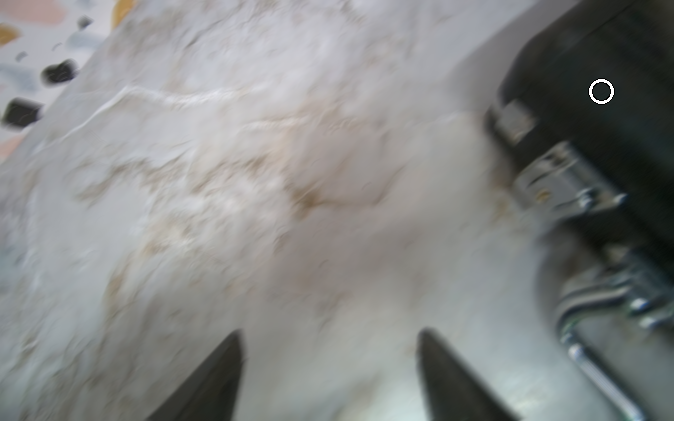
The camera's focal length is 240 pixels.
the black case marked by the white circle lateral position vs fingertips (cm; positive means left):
-8.8
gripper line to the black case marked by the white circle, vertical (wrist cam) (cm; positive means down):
-8.5
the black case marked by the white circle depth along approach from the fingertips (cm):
2.4
